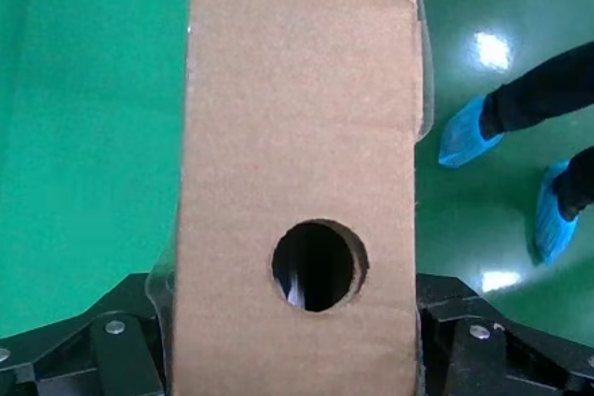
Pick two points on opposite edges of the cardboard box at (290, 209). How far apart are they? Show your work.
Physical size: about 4.8 cm
Opposite edges: (179, 208), (414, 212)
Apparent size = sqrt((414 - 179)^2 + (212 - 208)^2) = 235 px
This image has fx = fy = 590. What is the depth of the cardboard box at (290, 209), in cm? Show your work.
Distance = focal length * physical size / apparent size = 590 * 4.8 / 235 = 12.1 cm
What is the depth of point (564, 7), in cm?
179.1
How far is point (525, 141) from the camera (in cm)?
158.5
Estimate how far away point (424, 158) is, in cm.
147.8
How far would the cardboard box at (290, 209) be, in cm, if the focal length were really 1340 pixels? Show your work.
Distance = focal length * physical size / apparent size = 1340 * 4.8 / 235 = 27.4 cm
